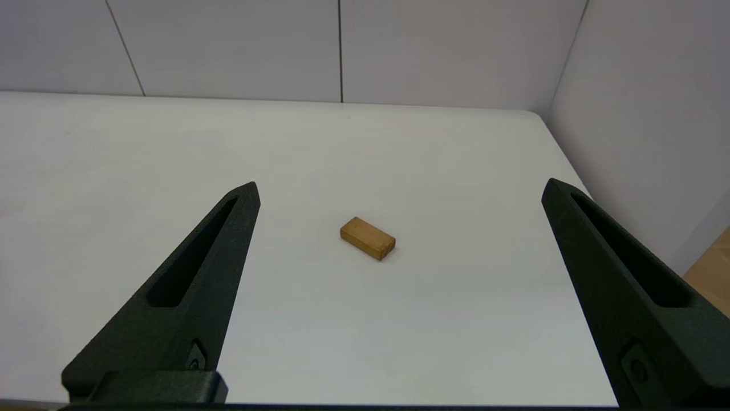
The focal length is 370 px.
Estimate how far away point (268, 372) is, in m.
0.316
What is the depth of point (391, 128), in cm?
65.3
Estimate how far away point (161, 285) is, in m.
0.082
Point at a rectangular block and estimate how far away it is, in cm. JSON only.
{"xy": [361, 234], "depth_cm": 42.8}
